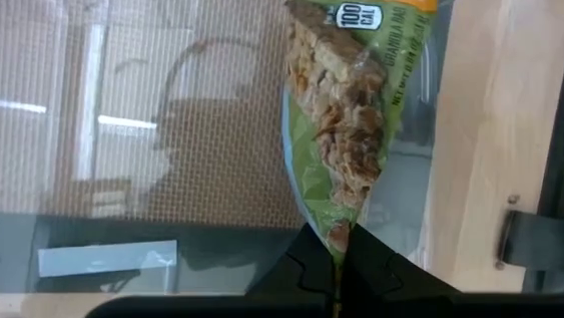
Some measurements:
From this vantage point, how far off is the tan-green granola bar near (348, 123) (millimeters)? It's roughly 76 millimeters from the lens.
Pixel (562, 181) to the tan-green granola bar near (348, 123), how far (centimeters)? 14.6 centimeters or so.
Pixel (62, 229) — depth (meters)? It's roughly 0.107 meters from the lens.
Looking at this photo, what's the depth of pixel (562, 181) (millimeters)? About 152 millimeters from the camera.
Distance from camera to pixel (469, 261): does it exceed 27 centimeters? no
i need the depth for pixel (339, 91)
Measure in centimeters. Depth: 7.6 centimeters.
